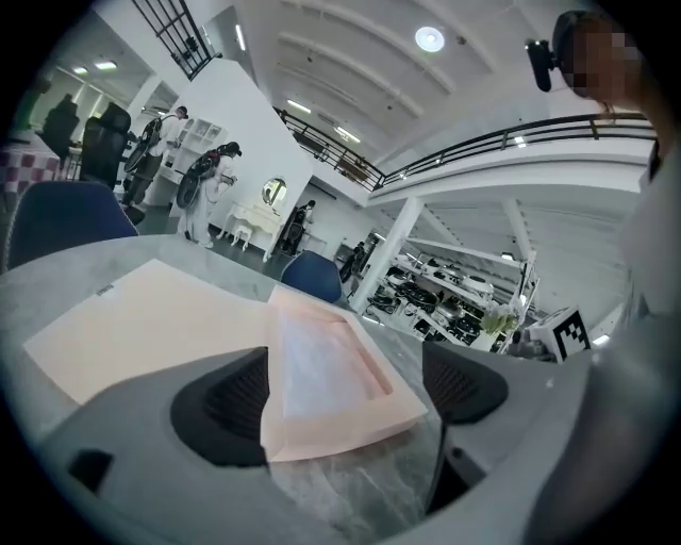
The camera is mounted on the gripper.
Is the spot at (445, 241) further back in the scene than the sheet @ (314, 367)?

yes

Please report the distance between the lens and the spot at (220, 241). Roughly is fine.

Roughly 8 feet.

depth check: the spot at (349, 218) beyond the spot at (396, 247)?

yes

From this vantage point, how far off is the spot at (480, 244)? Roughly is fine.

The spot at (480, 244) sits about 10 feet away.

distance from camera to the spot at (332, 139)? Roughly is fine.

13 feet from the camera.

